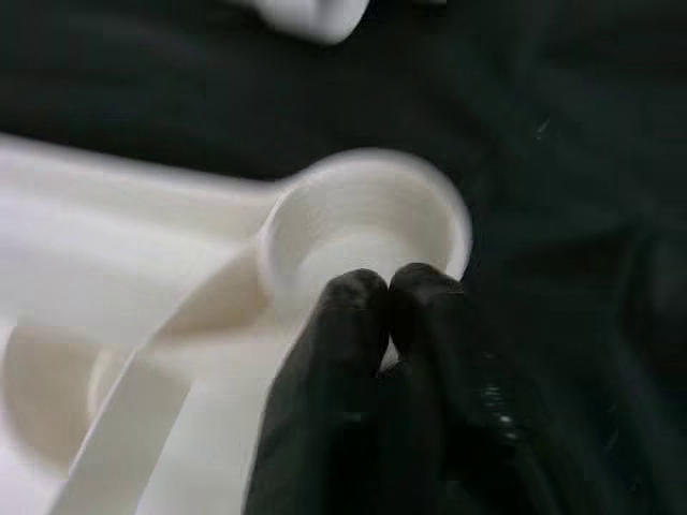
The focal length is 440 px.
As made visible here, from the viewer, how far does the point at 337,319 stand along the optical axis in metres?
0.070

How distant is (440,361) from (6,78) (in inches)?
7.94

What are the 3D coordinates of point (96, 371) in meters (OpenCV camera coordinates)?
(-0.099, 0.045, 0.169)

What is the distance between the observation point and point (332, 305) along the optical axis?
0.074 meters

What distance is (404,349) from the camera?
0.083 meters

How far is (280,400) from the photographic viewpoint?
0.063 meters

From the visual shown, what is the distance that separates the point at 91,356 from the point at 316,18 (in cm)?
15.8

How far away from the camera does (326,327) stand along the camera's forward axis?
68 millimetres

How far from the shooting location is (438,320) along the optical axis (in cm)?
6.9

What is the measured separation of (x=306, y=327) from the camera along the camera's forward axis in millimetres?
73

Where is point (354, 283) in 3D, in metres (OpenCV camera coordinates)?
(0.001, 0.005, 0.082)

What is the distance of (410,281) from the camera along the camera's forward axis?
87 millimetres

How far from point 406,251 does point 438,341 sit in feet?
0.241

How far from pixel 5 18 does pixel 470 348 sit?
0.765 feet

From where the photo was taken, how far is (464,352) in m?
0.063

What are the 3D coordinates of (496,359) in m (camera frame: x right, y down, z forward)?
(0.021, 0.015, 0.063)
